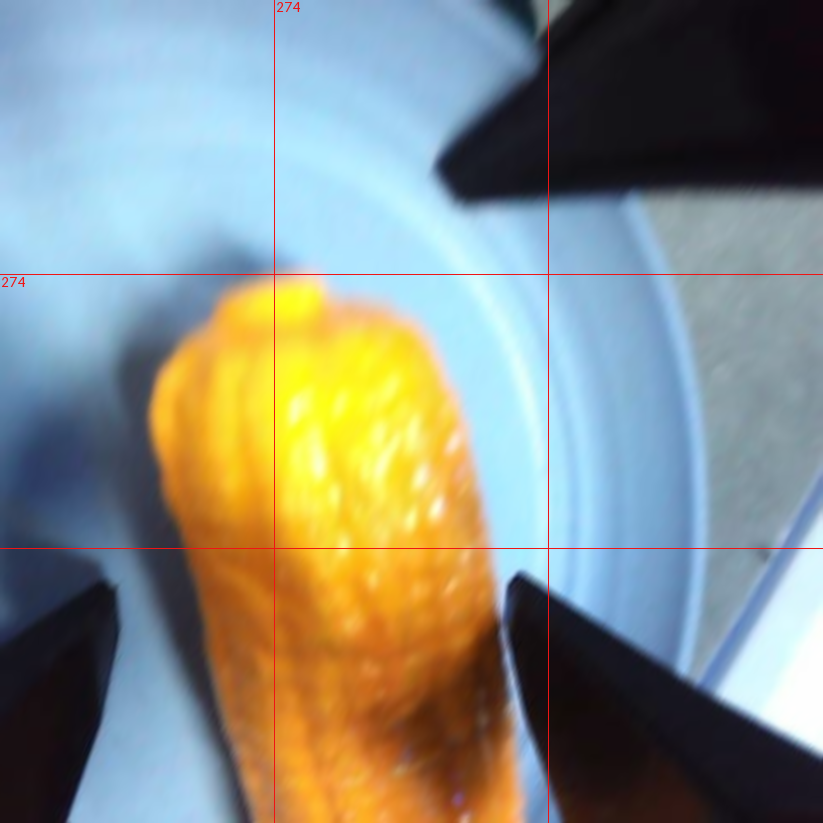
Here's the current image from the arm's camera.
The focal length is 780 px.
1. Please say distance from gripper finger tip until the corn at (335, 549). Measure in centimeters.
About 2 cm.
